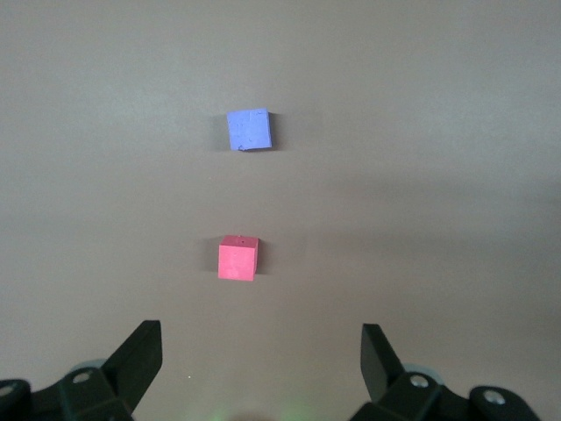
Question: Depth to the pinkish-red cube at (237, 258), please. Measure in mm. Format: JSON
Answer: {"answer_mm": 567}

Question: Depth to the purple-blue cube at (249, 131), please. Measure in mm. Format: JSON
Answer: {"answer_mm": 524}

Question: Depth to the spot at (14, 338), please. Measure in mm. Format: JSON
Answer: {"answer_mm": 669}

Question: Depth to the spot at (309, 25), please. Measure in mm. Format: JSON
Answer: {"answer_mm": 543}

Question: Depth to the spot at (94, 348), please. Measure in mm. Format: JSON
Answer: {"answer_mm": 672}

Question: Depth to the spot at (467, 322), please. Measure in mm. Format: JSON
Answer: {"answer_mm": 644}

